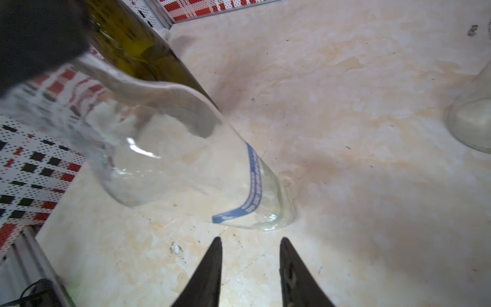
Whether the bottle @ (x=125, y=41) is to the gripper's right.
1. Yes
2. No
2.
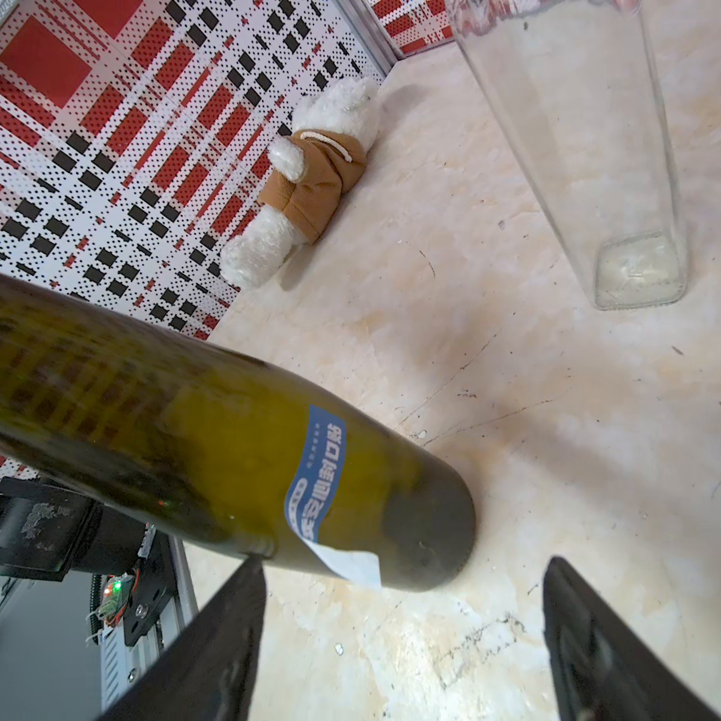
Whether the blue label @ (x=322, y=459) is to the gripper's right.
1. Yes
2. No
2.
